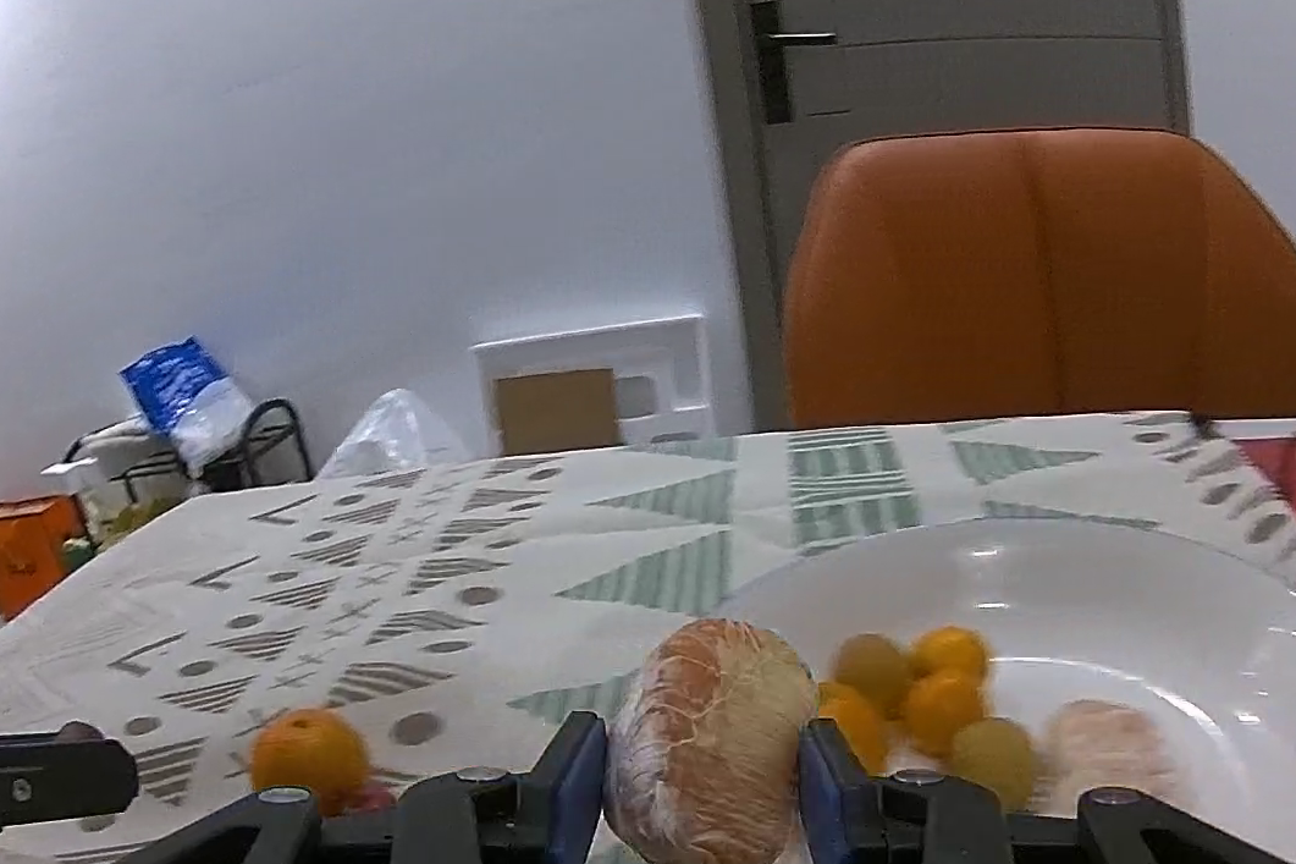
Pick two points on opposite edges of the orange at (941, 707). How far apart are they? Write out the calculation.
Real size: about 2.4 cm
Edges: (913, 738), (970, 676)
Apparent size = sqrt((970 - 913)^2 + (738 - 676)^2) = 84 px
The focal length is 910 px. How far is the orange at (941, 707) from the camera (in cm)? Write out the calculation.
Distance = focal length * real size / apparent size = 910 * 2.4 / 84 = 26.0 cm
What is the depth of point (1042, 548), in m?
0.294
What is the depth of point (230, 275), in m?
1.781
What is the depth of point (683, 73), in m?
1.522
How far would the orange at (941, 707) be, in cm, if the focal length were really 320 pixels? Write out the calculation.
Distance = focal length * real size / apparent size = 320 * 2.4 / 84 = 9.1 cm
